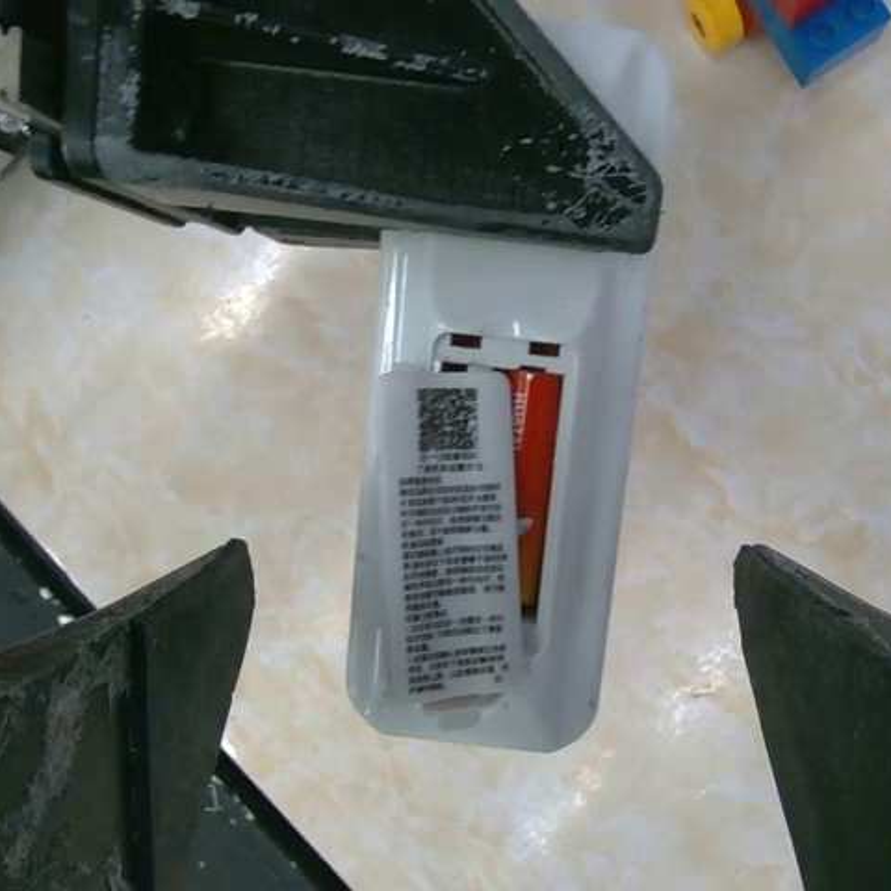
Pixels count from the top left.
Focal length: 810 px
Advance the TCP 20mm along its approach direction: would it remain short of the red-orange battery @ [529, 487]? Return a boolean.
False

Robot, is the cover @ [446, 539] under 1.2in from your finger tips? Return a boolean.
True

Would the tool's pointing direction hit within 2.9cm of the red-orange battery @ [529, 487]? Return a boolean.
True

